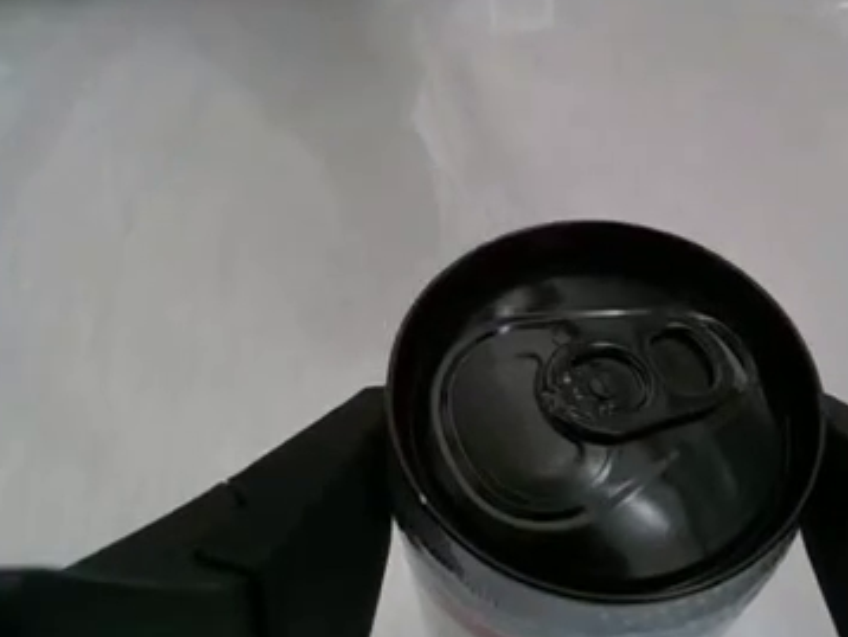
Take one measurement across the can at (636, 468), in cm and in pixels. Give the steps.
Physical span ≈ 5.1 cm
Edges: (392, 468), (816, 468)
Span in pixels = 816 − 392 = 424 px
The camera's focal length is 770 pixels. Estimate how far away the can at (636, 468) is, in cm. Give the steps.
Depth = focal length × physical span / span in pixels = 770 × 5.1 / 424 = 9.3 cm
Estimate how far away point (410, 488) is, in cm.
8.9
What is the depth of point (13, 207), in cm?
34.8
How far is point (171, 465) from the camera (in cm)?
27.5
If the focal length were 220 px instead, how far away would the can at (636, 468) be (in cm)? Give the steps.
Depth = focal length × physical span / span in pixels = 220 × 5.1 / 424 = 2.6 cm
